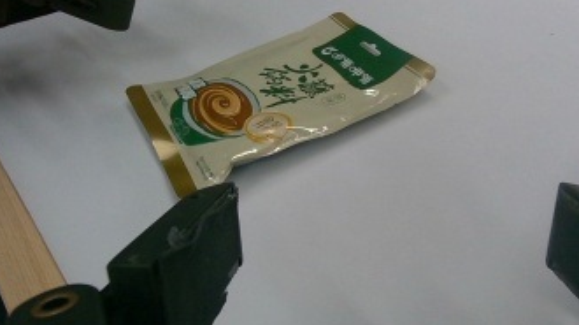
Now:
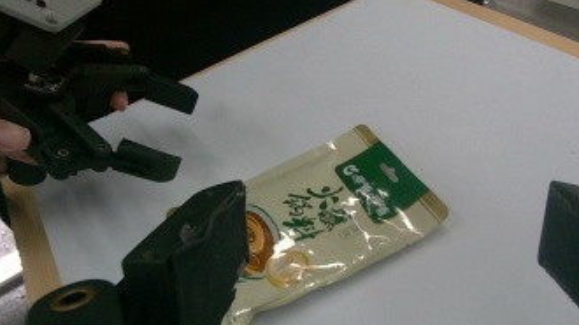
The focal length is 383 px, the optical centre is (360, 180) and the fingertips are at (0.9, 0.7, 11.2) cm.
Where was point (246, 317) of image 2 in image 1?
[224, 171]
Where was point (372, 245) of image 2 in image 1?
[358, 107]
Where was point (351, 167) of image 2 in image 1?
[330, 48]
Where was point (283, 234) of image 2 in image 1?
[261, 99]
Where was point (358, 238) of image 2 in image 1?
[342, 103]
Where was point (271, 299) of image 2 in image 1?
[250, 154]
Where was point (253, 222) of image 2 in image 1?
[227, 91]
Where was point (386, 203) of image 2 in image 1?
[369, 73]
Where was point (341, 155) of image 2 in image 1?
[317, 39]
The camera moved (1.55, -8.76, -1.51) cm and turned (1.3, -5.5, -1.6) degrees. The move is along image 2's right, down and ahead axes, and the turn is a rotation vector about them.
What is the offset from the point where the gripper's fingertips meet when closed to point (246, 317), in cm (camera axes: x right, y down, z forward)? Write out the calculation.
Match in image 1: (224, 171)
Lens distortion: small
Without the rotation = (224, 171) rotated by (-1.3, 5.5, 1.6) degrees = (264, 177)
Disparity in y = 177 - 317 = -140 px
Pixels from centre = 177 - 180 = -3 px
Depth = (focal length × move down - pixels from centre × move ahead) / disparity = (383 × (-8.76) - (-3) × (-1.51)) / (-140) = (-3355.08 - 4.53) / (-140) = -3359.61 / (-140) = 24.0 cm
Right of the camera = (x - centre x) × depth / focal length = (246 - 360) × 24.0 / 383 = -7.1 cm
Down from the camera = (y - centre y) × depth / focal length = (317 - 180) × 24.0 / 383 = 8.6 cm
Offset = (right, down, depth) - fingertips = (-7.1, 8.6, 24.0) - (0.9, 0.7, 11.2) = (-8.0, 7.9, 12.8) cm
Would the fingertips close on that exact spot? no
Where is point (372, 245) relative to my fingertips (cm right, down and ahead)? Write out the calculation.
Match in image 1: (358, 107)
Lens distortion: small
Without the rotation = (358, 107) rotated by (-1.3, 5.5, 1.6) degrees = (397, 116)
Disparity in y = 116 - 245 = -129 px
Pixels from centre = 116 - 180 = -64 px
Depth = (focal length × move down - pixels from centre × move ahead) / disparity = (383 × (-8.76) - (-64) × (-1.51)) / (-129) = (-3355.08 - 96.64) / (-129) = -3451.72 / (-129) = 26.8 cm
Right of the camera = (x - centre x) × depth / focal length = (372 - 360) × 26.8 / 383 = 0.8 cm
Down from the camera = (y - centre y) × depth / focal length = (245 - 180) × 26.8 / 383 = 4.5 cm
Offset = (right, down, depth) - fingertips = (0.8, 4.5, 26.8) - (0.9, 0.7, 11.2) = (-0.1, 3.8, 15.6) cm
Would the fingertips close on that exact spot? no
